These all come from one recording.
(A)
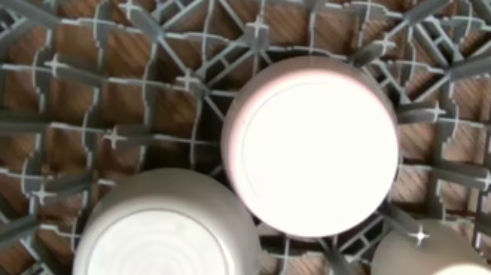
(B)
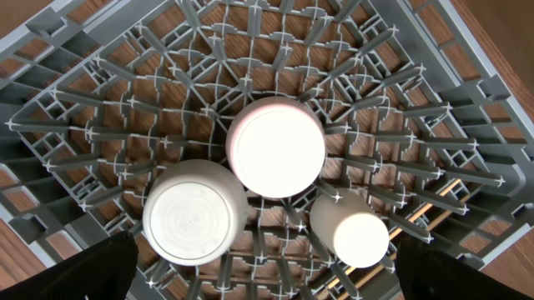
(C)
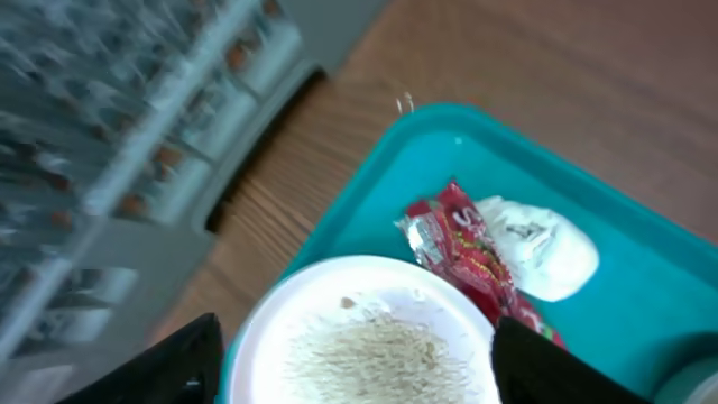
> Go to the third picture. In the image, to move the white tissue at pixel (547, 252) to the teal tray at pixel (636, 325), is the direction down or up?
down
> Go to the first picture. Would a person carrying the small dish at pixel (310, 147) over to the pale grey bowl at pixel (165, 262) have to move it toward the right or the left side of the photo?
left
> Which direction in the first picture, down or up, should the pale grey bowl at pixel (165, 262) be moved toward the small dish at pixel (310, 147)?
up
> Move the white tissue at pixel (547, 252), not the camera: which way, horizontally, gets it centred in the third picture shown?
left
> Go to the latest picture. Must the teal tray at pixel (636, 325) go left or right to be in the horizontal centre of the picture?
left
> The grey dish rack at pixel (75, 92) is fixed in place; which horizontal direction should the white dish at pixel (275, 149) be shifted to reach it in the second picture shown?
left
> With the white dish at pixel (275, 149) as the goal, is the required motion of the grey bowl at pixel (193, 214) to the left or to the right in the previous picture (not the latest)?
right
